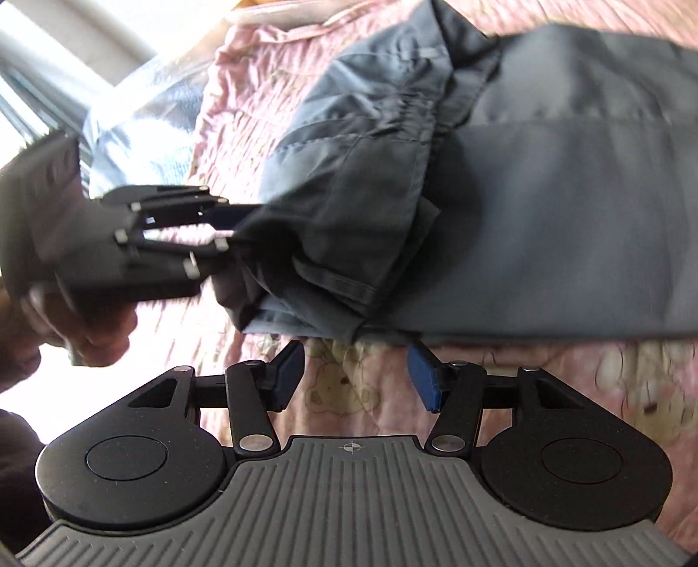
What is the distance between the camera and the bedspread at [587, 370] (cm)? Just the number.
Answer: 11.4
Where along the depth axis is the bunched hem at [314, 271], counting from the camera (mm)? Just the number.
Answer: 176
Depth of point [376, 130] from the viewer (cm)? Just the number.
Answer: 19.8
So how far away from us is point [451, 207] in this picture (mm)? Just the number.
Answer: 190
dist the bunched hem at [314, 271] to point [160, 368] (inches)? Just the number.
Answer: 11.3
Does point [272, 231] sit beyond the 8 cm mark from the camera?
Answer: Yes.
